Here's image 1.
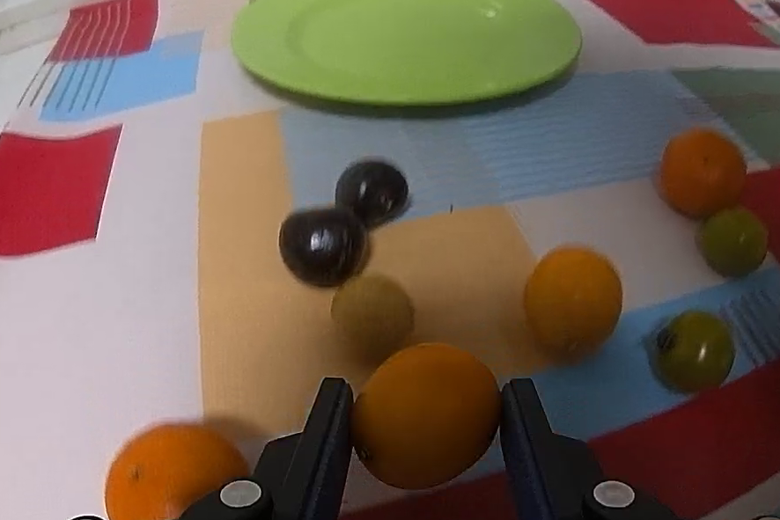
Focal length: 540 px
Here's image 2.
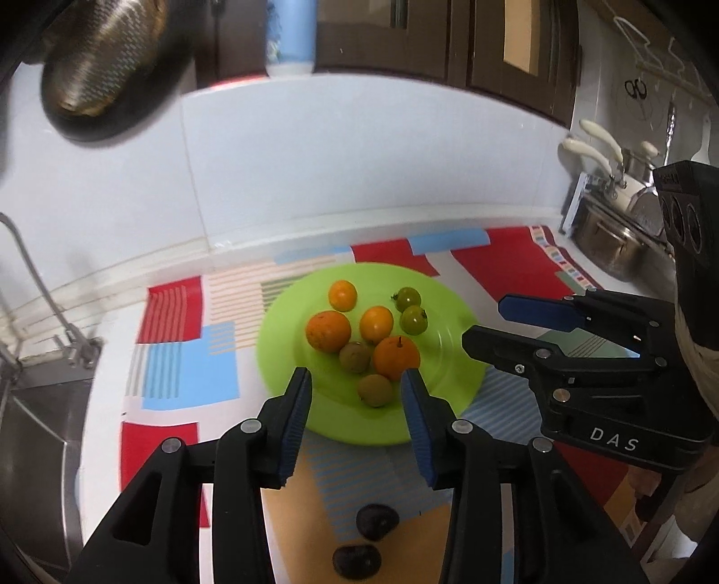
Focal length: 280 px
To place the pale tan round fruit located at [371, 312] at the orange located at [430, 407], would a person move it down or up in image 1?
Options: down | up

down

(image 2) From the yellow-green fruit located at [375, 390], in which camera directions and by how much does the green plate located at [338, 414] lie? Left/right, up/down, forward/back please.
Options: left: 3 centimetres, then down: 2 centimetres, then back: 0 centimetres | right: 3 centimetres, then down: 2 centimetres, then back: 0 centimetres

left: 3 centimetres, then down: 2 centimetres, then back: 0 centimetres

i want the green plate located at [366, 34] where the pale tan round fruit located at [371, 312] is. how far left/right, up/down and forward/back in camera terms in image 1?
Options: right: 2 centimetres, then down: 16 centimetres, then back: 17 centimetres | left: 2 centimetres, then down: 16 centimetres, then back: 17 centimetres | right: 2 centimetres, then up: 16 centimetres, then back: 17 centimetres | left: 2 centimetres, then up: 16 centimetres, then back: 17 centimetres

right: 2 centimetres, then down: 16 centimetres, then back: 17 centimetres

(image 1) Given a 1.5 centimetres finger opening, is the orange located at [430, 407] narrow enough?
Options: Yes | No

No

